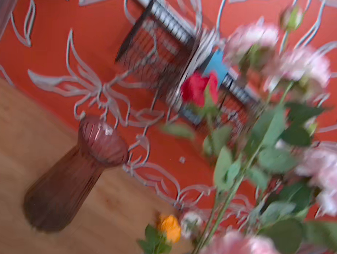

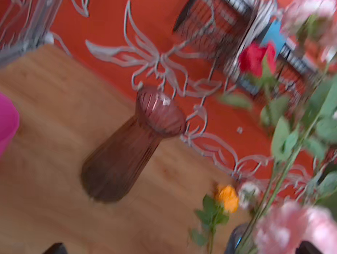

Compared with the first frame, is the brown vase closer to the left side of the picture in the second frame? No.
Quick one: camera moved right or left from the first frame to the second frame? Left.
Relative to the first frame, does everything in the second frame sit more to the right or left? Right.
